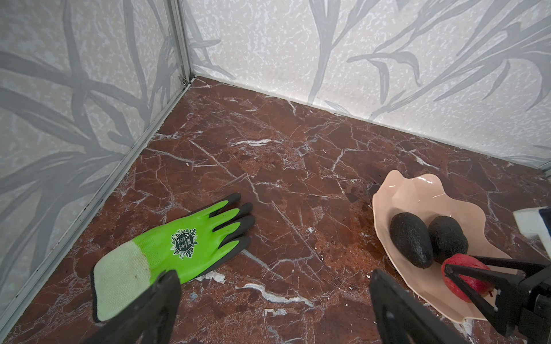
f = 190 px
Query: How wide is the avocado at pixel x=410, y=237, for grasping purposes? Use a full sentence.
Result: The breadth of the avocado at pixel x=410, y=237 is about 6.0 cm.
Query: Range to the avocado at pixel x=410, y=237? Use a full sentence.
Result: The avocado at pixel x=410, y=237 appears at a camera distance of 34.7 cm.
Query: What is the distance between the green glove at pixel x=190, y=245 and the avocado at pixel x=410, y=237, measured point to point? Use a full sentence.
Result: The straight-line distance between the green glove at pixel x=190, y=245 and the avocado at pixel x=410, y=237 is 38.1 cm.
Query: From where this photo was taken, how far away is the bowl? Use a full sentence.
Result: Looking through the camera, the bowl is about 42.4 cm away.
